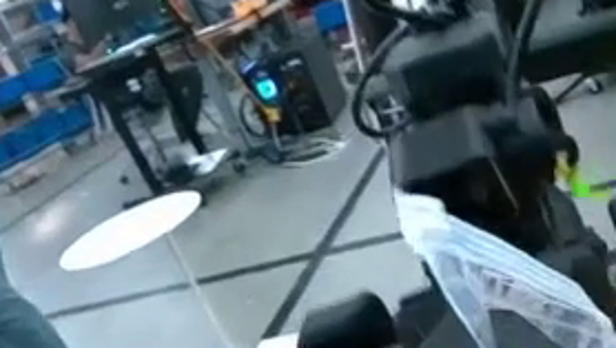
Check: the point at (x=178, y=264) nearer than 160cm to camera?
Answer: No
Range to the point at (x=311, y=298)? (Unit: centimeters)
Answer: About 269.1cm
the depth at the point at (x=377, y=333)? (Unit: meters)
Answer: About 0.322m
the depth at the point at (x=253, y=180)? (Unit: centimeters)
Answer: About 437.1cm
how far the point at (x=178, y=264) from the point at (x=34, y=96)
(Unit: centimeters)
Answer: About 257.5cm
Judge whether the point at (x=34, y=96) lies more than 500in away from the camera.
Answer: No
